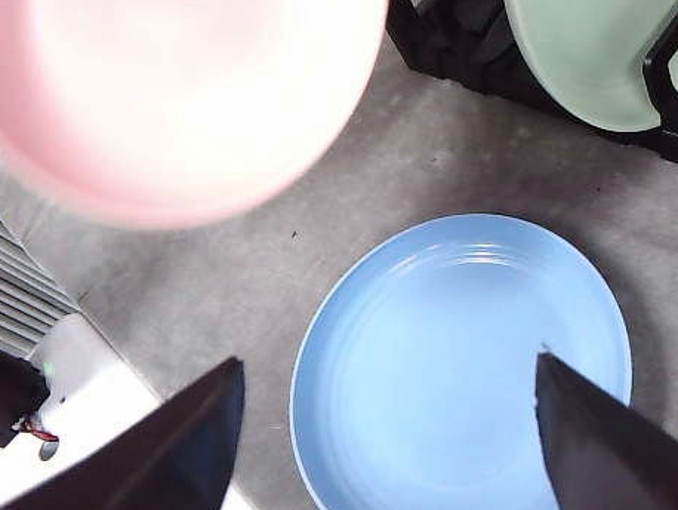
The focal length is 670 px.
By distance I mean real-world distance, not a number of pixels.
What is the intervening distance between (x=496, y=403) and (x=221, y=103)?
0.214 metres

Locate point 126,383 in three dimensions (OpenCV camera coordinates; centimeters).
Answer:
(-16.1, 9.7, 53.0)

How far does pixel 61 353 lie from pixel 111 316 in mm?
55

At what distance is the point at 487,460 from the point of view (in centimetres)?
35.2

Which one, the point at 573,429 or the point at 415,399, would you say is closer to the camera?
the point at 573,429

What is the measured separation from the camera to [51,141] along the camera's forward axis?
0.986 feet

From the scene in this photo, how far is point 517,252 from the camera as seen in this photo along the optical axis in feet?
1.287

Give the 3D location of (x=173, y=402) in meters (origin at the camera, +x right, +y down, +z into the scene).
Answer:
(-0.025, 0.022, 0.106)

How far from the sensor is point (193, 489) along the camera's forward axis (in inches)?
3.98

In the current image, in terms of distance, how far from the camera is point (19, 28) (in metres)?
0.302

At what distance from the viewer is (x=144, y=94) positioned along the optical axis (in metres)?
0.311

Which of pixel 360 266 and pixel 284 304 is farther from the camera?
pixel 284 304

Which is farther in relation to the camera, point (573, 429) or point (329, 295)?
point (329, 295)

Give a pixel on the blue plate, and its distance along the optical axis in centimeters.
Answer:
(456, 383), 38.3 centimeters

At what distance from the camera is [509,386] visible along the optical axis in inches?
14.42

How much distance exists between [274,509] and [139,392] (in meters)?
0.161

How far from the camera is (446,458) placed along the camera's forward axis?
364mm

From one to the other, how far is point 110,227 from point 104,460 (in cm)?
58.4
